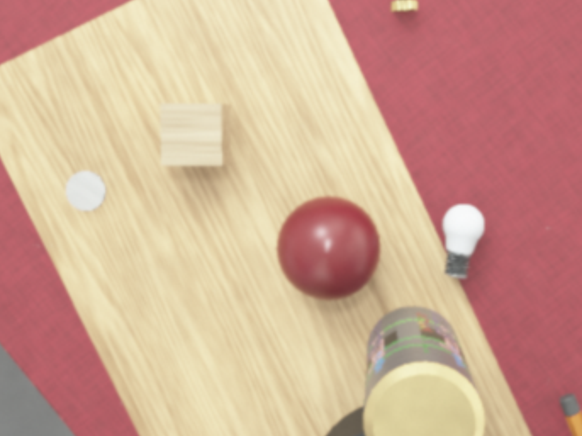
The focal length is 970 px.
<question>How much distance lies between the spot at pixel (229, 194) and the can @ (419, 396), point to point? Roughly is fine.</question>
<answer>About 7 inches</answer>
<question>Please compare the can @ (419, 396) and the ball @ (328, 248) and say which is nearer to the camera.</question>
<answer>The can</answer>
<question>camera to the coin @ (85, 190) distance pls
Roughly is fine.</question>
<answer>About 22 inches</answer>
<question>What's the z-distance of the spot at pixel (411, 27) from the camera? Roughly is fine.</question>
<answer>About 21 inches</answer>
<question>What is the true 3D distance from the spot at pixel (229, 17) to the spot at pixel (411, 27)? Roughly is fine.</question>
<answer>About 4 inches</answer>
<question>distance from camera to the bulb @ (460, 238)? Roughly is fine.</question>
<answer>About 21 inches</answer>
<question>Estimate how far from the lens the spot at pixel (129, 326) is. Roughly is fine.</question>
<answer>About 22 inches</answer>
